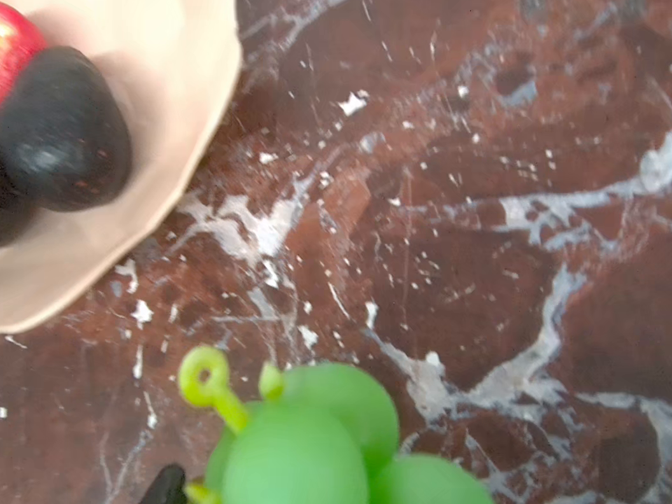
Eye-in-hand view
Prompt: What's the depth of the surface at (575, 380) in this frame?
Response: Approx. 175 millimeters

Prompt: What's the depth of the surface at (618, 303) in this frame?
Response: Approx. 182 millimeters

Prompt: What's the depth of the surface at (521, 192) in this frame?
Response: Approx. 199 millimeters

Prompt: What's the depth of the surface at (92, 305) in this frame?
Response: Approx. 203 millimeters

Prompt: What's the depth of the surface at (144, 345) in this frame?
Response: Approx. 194 millimeters

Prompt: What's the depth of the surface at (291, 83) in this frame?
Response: Approx. 229 millimeters

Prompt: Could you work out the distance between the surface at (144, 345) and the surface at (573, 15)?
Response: Approx. 253 millimeters

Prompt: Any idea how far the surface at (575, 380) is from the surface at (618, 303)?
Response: Approx. 33 millimeters

